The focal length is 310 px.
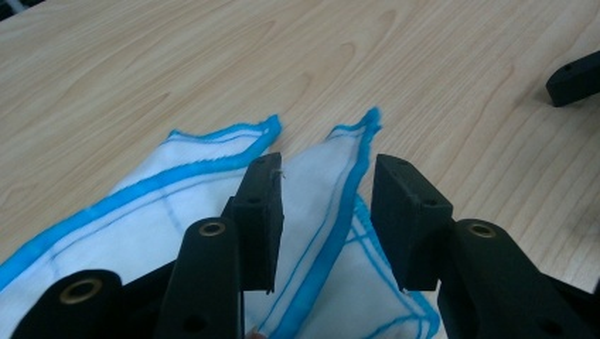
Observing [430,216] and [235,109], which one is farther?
[235,109]

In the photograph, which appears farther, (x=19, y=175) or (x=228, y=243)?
(x=19, y=175)

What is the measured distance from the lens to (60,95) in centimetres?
21.3

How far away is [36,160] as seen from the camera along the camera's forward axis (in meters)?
0.184

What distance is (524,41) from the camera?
0.207 metres

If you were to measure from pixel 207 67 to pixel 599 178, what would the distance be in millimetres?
237

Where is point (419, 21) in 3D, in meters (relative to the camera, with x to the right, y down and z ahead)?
(0.088, -0.109, 0.225)

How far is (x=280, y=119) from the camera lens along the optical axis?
0.612 feet

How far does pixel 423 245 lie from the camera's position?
7.3 cm

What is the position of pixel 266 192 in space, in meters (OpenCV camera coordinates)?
(-0.009, 0.006, 0.080)

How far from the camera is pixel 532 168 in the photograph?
0.520 ft

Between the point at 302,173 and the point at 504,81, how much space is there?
141mm

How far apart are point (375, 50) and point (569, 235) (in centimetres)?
15.2

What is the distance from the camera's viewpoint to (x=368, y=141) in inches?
6.81

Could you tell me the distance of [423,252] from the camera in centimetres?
7.4

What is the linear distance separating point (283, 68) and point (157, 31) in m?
0.114

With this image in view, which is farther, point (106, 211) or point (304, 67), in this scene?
point (304, 67)
